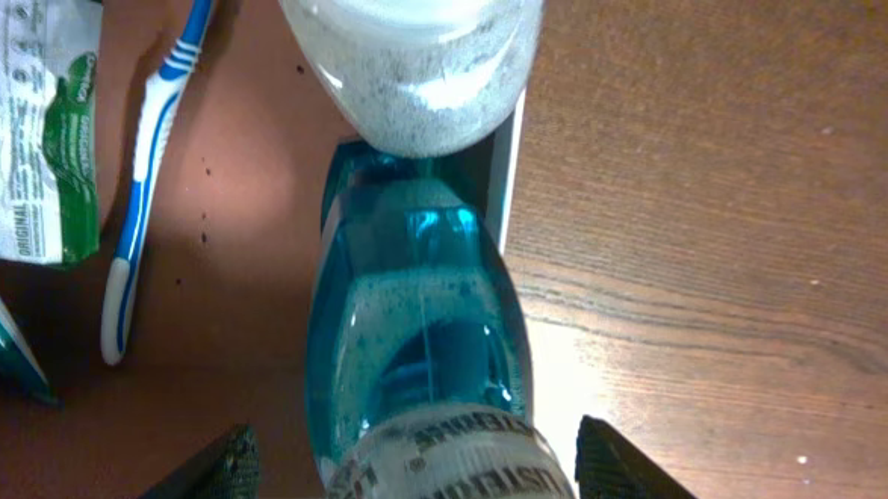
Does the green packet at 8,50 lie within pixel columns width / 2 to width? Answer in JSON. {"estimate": "no"}
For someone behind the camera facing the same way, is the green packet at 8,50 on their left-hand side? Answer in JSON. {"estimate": "yes"}
